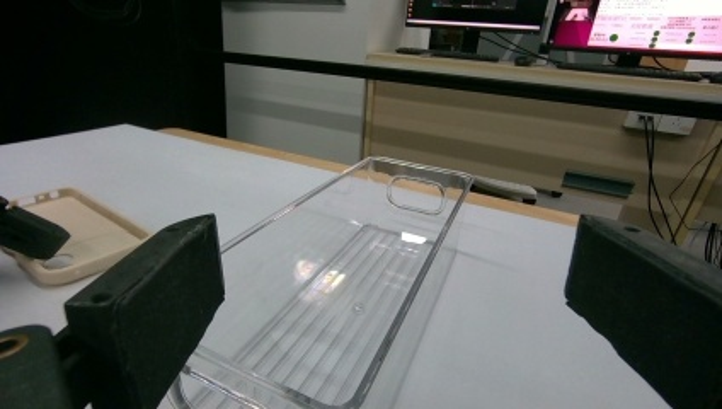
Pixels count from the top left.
- Along the viewing direction, how far away is pixel 550,50 in millimeters?
- 1575 millimetres
- what depth is pixel 315,118 at
Report lengths in millimeters.
- 1679 millimetres
- What distance is pixel 714,80 from the camera at in millimeters?
- 1168 millimetres
- What's the depth to pixel 695,169 in millimeters?
- 1165 millimetres
- Compare the depth of pixel 549,118 and pixel 547,295; which is closer to the camera?
- pixel 547,295
